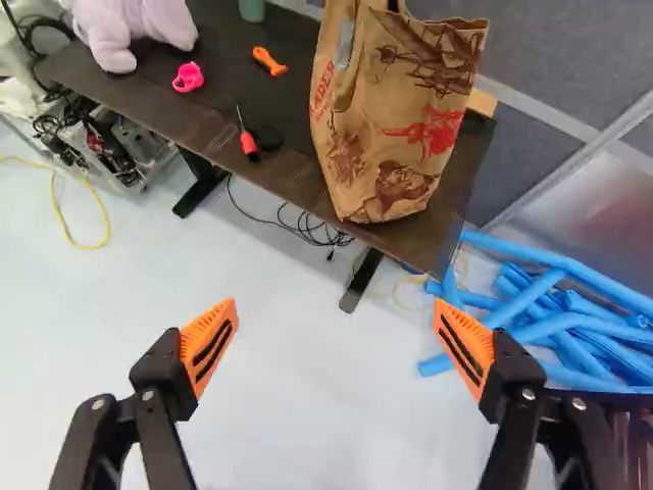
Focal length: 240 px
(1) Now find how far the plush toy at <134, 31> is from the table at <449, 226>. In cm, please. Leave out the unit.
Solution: 86.5
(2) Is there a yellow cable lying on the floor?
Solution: Yes, a yellow cable is lying on the floor at the left.
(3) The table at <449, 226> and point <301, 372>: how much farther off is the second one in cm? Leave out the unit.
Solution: 44.2
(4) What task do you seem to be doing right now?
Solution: The task isn't clear, as my gripper is open and empty in front of a table with several items on it.
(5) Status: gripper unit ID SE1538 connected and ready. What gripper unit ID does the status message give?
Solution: The status message gives the gripper unit ID as SE1538.
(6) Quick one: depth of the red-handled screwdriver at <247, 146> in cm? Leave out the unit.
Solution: 48.4
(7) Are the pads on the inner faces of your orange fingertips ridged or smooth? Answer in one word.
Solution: Ridged
